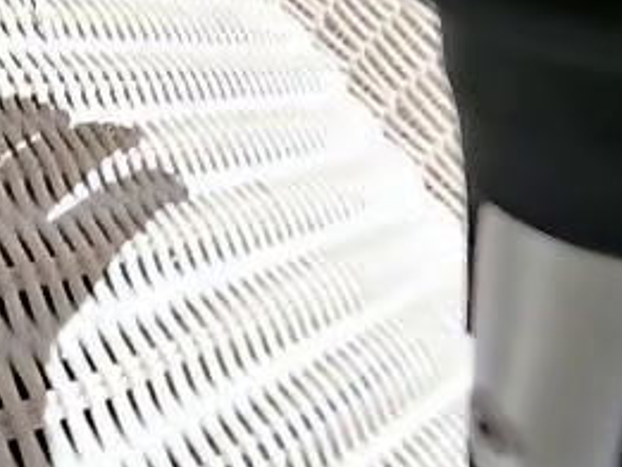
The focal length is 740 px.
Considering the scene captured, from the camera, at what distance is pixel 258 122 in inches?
9.58

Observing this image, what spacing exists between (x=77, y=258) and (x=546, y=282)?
115mm

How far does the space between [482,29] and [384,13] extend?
0.245 meters

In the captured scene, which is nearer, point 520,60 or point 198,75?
point 520,60

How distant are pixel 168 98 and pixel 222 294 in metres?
0.068

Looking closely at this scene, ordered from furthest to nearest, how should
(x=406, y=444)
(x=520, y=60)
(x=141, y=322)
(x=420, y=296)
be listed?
1. (x=420, y=296)
2. (x=406, y=444)
3. (x=141, y=322)
4. (x=520, y=60)

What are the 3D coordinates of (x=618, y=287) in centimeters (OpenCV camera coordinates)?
(2.4, 0.4, 6.7)

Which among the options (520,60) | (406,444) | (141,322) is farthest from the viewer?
(406,444)

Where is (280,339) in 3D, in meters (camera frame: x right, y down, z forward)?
(-0.008, 0.026, 0.191)

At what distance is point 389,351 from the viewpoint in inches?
8.59

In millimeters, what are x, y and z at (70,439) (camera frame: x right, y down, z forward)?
(-44, 38, 136)

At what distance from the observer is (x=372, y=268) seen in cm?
23.8

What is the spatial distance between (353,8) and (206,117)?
10.2 centimetres

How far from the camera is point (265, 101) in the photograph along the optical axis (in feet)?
0.834

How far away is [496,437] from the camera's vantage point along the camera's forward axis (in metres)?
0.085

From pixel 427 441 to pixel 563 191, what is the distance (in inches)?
6.02

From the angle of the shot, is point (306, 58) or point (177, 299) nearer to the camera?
point (177, 299)

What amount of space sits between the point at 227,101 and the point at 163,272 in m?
0.082

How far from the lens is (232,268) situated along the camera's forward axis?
0.638 feet

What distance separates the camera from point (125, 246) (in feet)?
0.567

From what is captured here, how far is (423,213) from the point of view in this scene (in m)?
0.279

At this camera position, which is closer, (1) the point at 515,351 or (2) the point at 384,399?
(1) the point at 515,351

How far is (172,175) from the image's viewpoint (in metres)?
0.201
